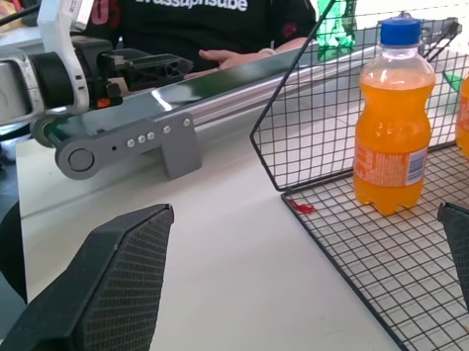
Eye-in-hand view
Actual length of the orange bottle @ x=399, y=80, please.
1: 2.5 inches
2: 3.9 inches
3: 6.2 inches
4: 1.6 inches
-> 3
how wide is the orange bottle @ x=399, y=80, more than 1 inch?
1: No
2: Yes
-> 2
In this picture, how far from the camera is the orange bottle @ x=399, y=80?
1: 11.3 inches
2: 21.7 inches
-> 1
